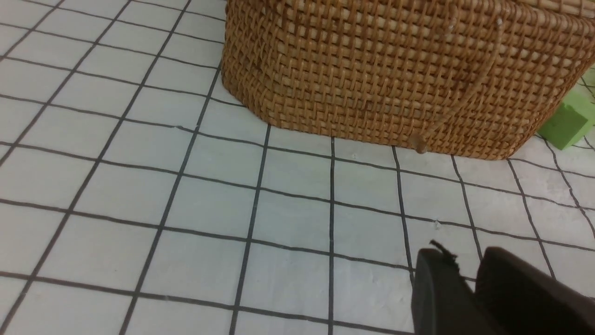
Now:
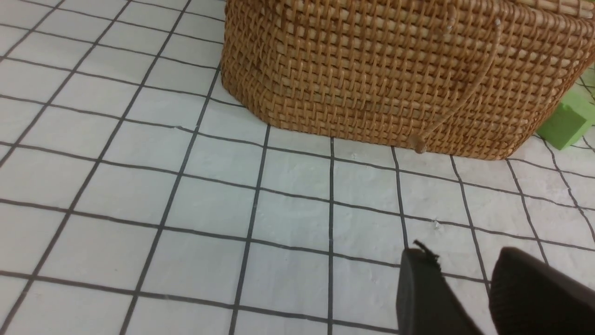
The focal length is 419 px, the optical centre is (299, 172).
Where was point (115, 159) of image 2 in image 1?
[115, 159]
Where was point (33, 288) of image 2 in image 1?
[32, 289]
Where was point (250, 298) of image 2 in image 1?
[251, 299]
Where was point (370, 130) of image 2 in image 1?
[371, 130]
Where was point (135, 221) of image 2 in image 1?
[135, 221]
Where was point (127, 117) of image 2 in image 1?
[127, 117]
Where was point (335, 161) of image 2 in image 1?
[336, 161]
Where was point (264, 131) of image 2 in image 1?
[264, 131]
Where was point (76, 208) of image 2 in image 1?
[75, 208]
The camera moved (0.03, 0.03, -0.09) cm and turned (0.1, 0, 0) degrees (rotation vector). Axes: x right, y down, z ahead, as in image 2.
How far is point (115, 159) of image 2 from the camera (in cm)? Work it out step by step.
In image 1: (115, 159)
Lens distortion: small
With the camera's turn undone = (115, 159) rotated by (-0.1, 0, 0) degrees = (115, 160)
Shift in y = 160 - 159 = 1 px, too small to triangulate
Depth ≈ 25.7 cm
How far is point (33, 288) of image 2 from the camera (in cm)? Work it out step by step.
In image 1: (32, 289)
Lens distortion: small
With the camera's turn undone = (32, 289) rotated by (-0.1, 0, 0) degrees = (32, 290)
Shift in y = 290 - 288 = 2 px, too small to triangulate
Depth ≈ 19.6 cm
